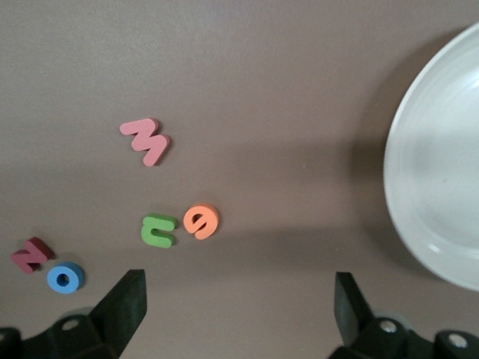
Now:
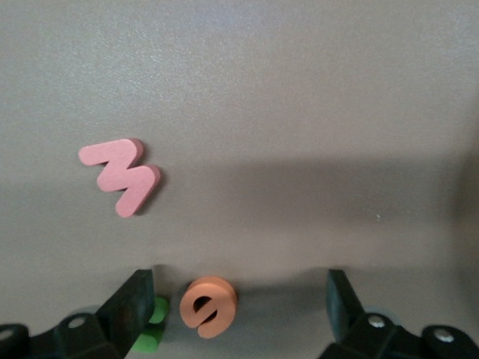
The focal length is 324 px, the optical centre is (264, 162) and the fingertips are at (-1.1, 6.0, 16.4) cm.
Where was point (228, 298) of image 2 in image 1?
[213, 215]
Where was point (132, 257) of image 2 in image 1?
[153, 192]
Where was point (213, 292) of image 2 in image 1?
[204, 211]
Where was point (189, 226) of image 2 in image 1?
[188, 172]
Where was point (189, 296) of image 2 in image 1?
[189, 213]
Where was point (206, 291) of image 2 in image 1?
[200, 211]
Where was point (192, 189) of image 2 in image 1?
[189, 149]
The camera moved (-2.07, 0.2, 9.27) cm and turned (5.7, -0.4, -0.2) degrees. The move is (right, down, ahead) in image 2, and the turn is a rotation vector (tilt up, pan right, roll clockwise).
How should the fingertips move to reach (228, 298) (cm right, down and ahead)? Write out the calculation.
Match in image 1: (213, 215)
Lens distortion: small
With the camera's turn undone = (213, 215) rotated by (-5.7, 0.4, 0.2) degrees = (214, 248)
Disparity in y = 248 - 298 = -50 px
Pixels from centre = 248 - 162 = 86 px
Depth = (focal length * move down - pixels from centre * move ahead) / disparity = (324 * 0.2 - 86 * 9.27) / (-50) = (64.8 - 797.22) / (-50) = -732.42 / (-50) = 14.6 cm
Right of the camera = (x - centre x) * depth / focal length = (228 - 264) * 14.6 / 324 = -1.6 cm
Down from the camera = (y - centre y) * depth / focal length = (298 - 162) * 14.6 / 324 = 6.1 cm
From the fingertips = (right, down, depth) - fingertips = (-1.6, 6.1, 14.6) - (-1.1, 6.0, 16.4) = (-0.5, 0.1, -1.8) cm
Would the fingertips close on that exact spot? yes
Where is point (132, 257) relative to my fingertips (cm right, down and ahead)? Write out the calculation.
Match in image 1: (153, 192)
Lens distortion: small
With the camera's turn undone = (153, 192) rotated by (-5.7, 0.4, 0.2) degrees = (154, 224)
Disparity in y = 224 - 257 = -33 px
Pixels from centre = 224 - 162 = 62 px
Depth = (focal length * move down - pixels from centre * move ahead) / disparity = (324 * 0.2 - 62 * 9.27) / (-33) = (64.8 - 574.74) / (-33) = -509.94 / (-33) = 15.5 cm
Right of the camera = (x - centre x) * depth / focal length = (132 - 264) * 15.5 / 324 = -6.3 cm
Down from the camera = (y - centre y) * depth / focal length = (257 - 162) * 15.5 / 324 = 4.5 cm
From the fingertips = (right, down, depth) - fingertips = (-6.3, 4.5, 15.5) - (-1.1, 6.0, 16.4) = (-5.2, -1.5, -0.9) cm
Would the fingertips close on that exact spot? no
